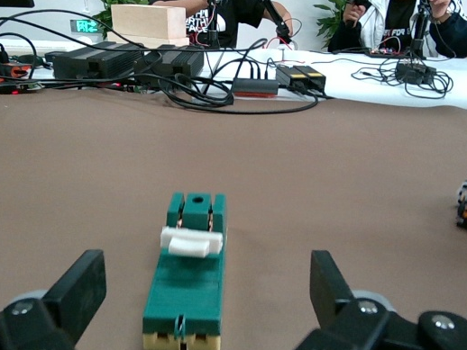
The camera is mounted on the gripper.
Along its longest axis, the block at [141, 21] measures 10.3 in.
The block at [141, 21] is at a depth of 46.0 in.
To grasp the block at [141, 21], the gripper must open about 4.0 in.
